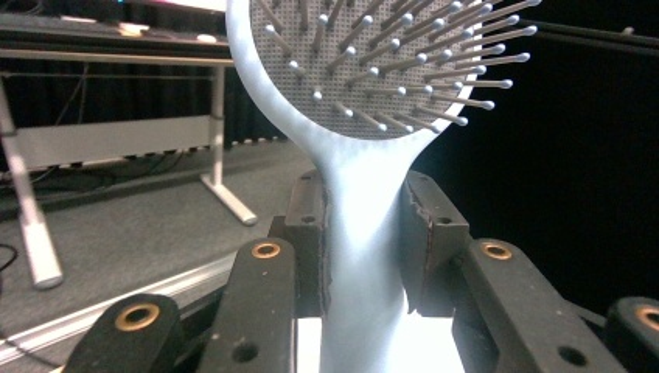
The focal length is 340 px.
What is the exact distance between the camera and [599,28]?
801 mm

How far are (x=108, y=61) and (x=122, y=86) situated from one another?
81.6cm

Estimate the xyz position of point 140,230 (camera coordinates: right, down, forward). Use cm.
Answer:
(-77.7, 18.1, 138.0)

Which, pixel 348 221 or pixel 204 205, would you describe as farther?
pixel 204 205

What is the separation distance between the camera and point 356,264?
87mm

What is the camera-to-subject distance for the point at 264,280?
0.06m

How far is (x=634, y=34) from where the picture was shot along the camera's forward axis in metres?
0.76

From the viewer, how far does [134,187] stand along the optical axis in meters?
1.65

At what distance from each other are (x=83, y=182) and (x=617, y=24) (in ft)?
6.76

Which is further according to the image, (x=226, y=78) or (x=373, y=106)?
(x=226, y=78)

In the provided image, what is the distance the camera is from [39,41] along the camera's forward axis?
0.68m

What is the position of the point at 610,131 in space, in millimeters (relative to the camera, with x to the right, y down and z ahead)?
(612, -121, 731)

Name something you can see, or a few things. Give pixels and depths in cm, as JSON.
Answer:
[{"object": "handle", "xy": [361, 233], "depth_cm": 8.5}]

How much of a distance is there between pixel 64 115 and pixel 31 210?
0.40 m

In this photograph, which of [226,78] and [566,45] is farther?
[226,78]

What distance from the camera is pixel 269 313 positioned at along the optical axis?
54 mm

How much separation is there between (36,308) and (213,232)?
23.94 inches

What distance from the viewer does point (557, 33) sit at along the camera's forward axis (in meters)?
0.82
